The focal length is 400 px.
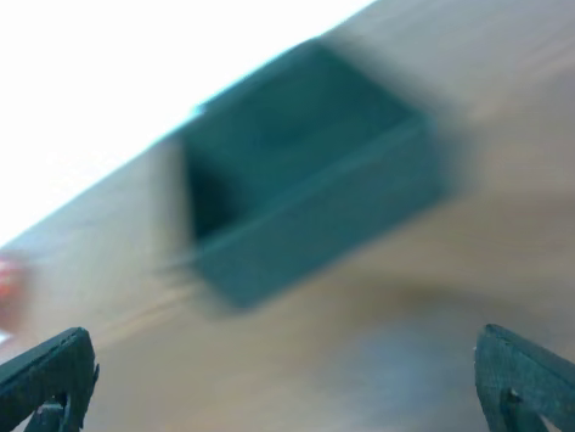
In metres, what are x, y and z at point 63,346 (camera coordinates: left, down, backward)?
(0.048, 0.028, -0.083)

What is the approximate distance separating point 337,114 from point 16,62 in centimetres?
44.8

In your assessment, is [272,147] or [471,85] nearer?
[471,85]

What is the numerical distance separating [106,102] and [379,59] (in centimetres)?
39.7

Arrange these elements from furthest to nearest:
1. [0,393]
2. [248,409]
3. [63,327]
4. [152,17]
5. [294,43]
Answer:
[294,43] → [152,17] → [63,327] → [248,409] → [0,393]

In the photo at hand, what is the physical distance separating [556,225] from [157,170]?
44.4 centimetres

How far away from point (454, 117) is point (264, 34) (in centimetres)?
35.0

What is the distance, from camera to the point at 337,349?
9.90 inches

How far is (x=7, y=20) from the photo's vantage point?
49.3cm

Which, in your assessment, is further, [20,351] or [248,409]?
[20,351]

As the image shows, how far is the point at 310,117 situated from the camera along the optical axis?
411 millimetres

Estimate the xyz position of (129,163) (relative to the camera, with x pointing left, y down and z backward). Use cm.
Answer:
(23.5, -7.8, -57.9)

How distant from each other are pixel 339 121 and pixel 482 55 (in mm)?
145

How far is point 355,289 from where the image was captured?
0.899 feet

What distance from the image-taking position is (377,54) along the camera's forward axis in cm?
46.3

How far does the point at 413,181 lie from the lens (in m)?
0.271

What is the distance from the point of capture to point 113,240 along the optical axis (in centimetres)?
45.7

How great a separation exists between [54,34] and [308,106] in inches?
14.75

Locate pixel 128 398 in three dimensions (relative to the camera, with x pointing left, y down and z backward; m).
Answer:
(0.123, 0.140, -0.299)

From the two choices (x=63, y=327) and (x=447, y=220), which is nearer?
(x=447, y=220)

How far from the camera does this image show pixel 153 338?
328 mm

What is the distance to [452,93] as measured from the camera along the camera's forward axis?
359mm

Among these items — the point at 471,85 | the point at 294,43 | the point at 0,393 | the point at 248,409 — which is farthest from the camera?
the point at 294,43
